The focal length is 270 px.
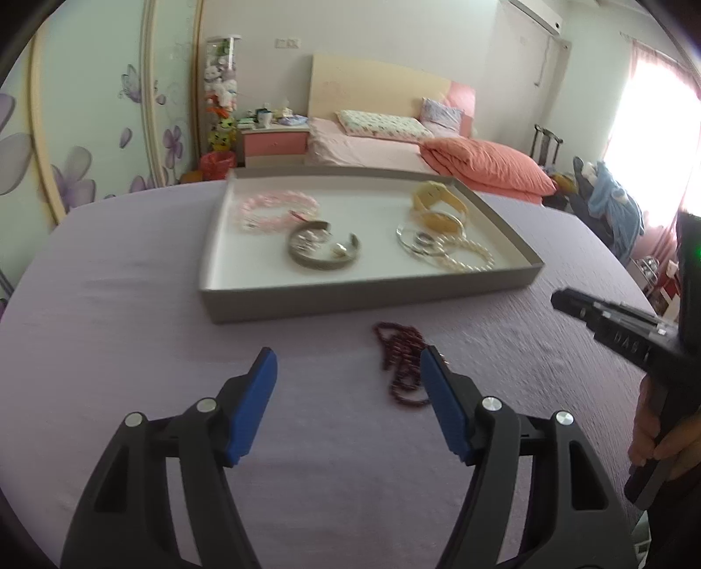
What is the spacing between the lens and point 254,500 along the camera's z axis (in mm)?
102

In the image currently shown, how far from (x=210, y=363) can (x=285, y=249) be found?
0.411ft

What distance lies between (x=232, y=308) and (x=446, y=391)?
142 mm

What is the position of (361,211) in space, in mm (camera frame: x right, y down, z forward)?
(14, -88, 307)

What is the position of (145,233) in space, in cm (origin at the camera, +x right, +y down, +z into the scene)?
(-23.2, -6.0, 23.7)

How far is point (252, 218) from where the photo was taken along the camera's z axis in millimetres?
260

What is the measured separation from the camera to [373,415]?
150 mm

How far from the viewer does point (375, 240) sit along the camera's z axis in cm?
27.2

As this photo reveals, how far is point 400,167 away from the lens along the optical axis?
1.291m

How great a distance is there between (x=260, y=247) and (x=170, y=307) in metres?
0.099

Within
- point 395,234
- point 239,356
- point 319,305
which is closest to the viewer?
point 239,356

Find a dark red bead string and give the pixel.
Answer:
(401, 366)

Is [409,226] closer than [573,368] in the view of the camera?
No

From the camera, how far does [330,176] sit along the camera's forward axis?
12.99 inches

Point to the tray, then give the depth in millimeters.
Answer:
[368,294], 191 millimeters

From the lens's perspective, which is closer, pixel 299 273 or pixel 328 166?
pixel 299 273

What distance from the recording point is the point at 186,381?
14.3cm

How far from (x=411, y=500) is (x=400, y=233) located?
0.810 ft

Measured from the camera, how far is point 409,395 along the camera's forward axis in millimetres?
161
